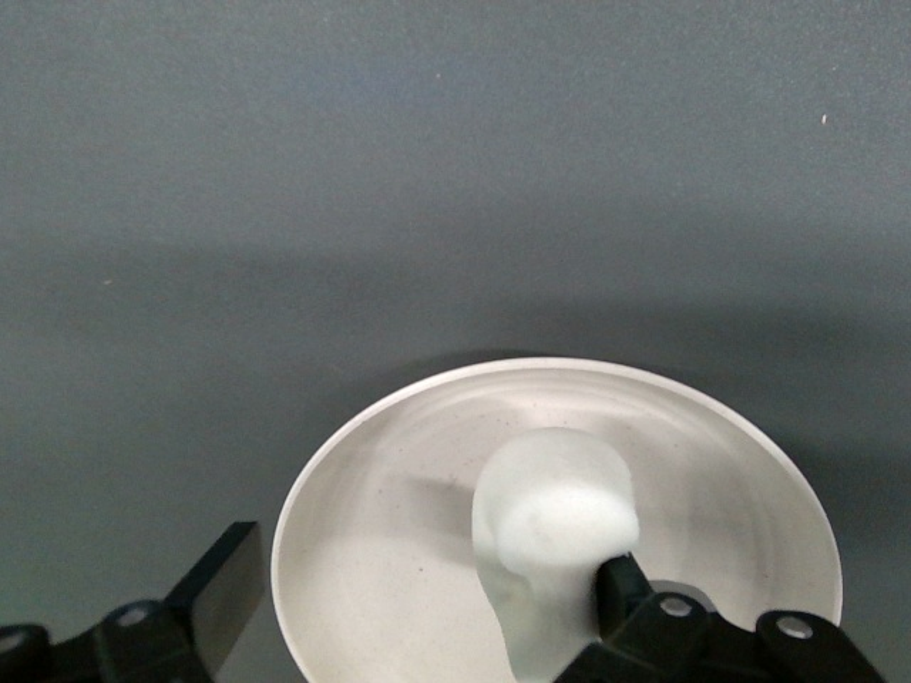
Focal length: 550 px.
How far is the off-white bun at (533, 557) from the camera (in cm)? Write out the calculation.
Actual size ~ 4.3 cm
Opposite edges: (475, 568), (638, 538)
Apparent size = sqrt((638 - 475)**2 + (568 - 538)**2) = 166 px
Distance from the camera = focal length * actual size / apparent size = 550 * 4.3 / 166 = 14.2 cm
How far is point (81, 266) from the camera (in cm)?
20.1
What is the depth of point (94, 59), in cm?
17.6
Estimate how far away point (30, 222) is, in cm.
19.7
